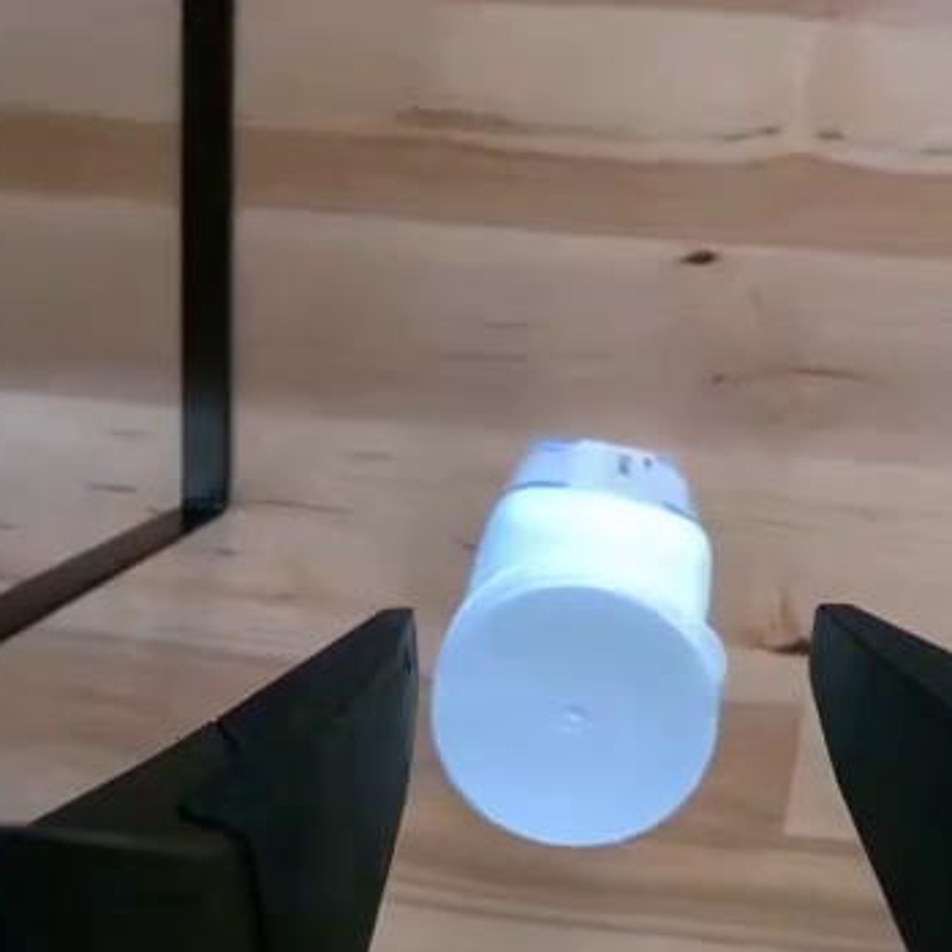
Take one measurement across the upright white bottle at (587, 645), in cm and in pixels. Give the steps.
Real size ≈ 3.7 cm
Endpoints: (453, 618), (725, 673)
Size in pixels = √((725 − 453)² + (673 − 618)²) = 278 px
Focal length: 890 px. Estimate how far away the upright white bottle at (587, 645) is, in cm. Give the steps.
Depth = focal length × real size ÷ size in pixels = 890 × 3.7 ÷ 278 = 11.8 cm
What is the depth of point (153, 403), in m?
0.204
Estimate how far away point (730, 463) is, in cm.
19.4
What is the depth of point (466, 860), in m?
0.218
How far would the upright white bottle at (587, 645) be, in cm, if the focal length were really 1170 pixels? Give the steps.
Depth = focal length × real size ÷ size in pixels = 1170 × 3.7 ÷ 278 = 15.6 cm
